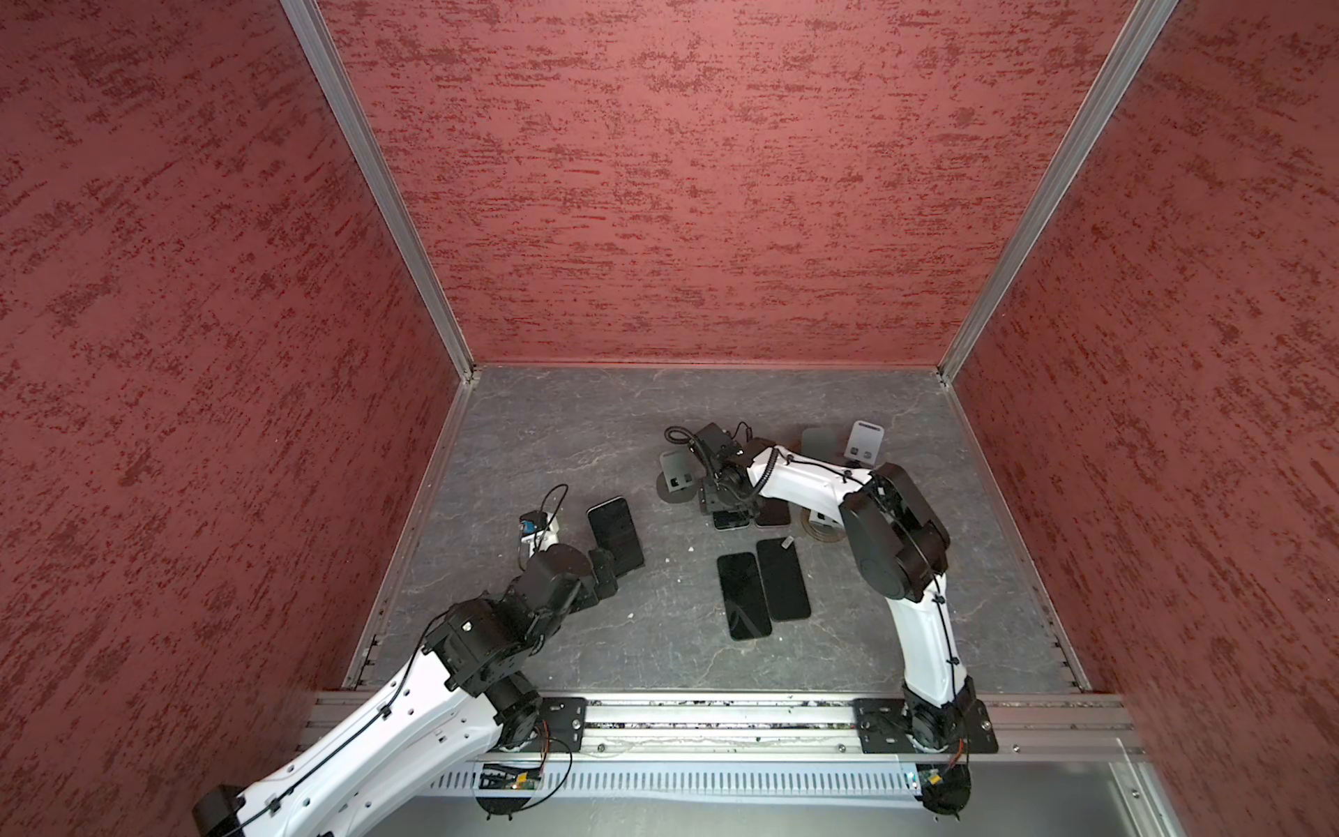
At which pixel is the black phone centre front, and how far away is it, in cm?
(783, 574), 90.3 cm
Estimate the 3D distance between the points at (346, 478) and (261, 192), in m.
0.433
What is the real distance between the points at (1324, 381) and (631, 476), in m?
0.950
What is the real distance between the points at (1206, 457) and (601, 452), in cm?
95.4
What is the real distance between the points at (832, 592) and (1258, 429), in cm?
58.9
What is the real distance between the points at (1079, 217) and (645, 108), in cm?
75.5
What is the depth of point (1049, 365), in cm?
94.0
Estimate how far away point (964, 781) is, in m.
0.722
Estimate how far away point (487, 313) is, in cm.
115.4
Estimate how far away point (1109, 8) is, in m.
0.724
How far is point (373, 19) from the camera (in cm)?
73.2
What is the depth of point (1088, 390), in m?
0.844
